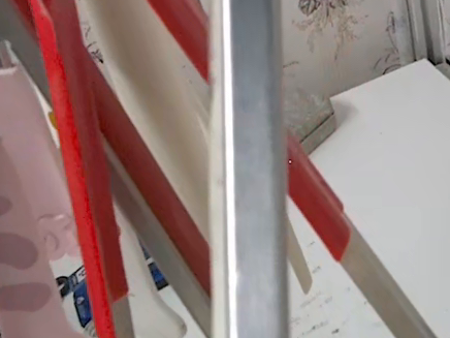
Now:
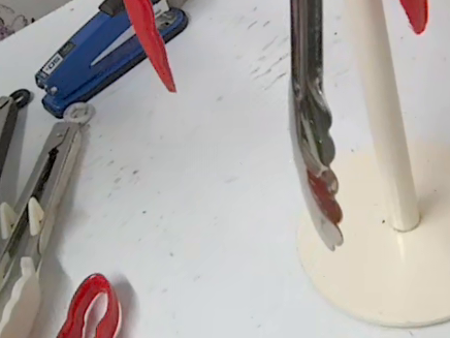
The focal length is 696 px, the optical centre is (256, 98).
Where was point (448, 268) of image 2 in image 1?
out of view
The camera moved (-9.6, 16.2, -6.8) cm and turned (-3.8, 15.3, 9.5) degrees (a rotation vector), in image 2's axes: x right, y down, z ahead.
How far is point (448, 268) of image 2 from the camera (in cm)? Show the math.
Match in image 1: out of view, so can't triangulate
Depth ≈ 41.0 cm
